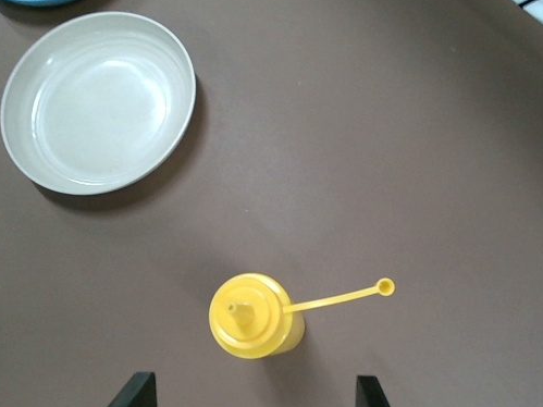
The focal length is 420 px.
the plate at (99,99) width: 19.9 cm
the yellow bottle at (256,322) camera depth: 22.0 cm
